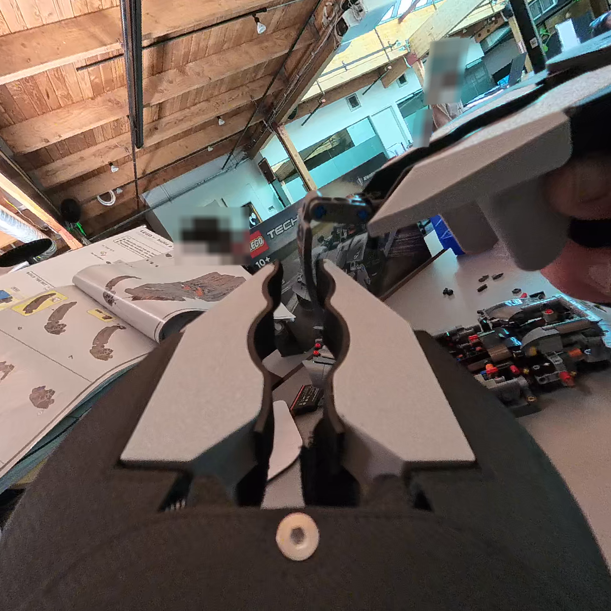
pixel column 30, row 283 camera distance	0.466m.
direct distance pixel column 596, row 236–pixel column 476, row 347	0.248m.
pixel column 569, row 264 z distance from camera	0.155m.
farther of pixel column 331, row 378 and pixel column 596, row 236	Pixel column 596, row 236.
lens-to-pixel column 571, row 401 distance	0.286m.
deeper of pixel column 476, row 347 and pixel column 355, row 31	Pixel column 355, row 31.
